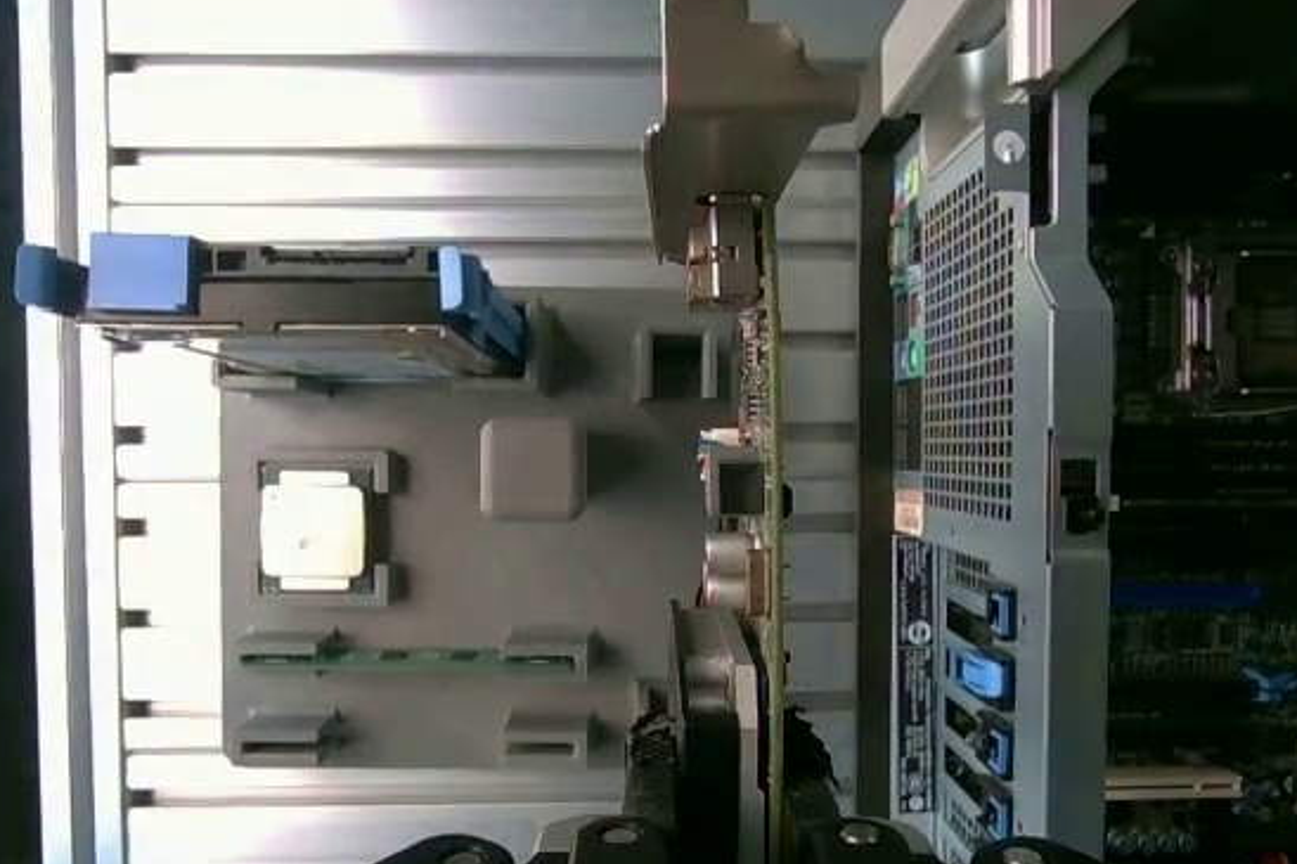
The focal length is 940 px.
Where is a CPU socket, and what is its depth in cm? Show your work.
Position in the image: (1274, 306)
Opposite edges: (1272, 404), (1276, 232)
Size in the image = sqrt((1276 - 1272)^2 + (404 - 232)^2) = 172 px
Actual size: about 7.4 cm
Depth = focal length * actual size / size in the image = 940 * 7.4 / 172 = 40.4 cm
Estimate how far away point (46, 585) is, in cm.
40.7
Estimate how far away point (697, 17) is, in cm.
11.9
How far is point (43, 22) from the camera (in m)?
0.398
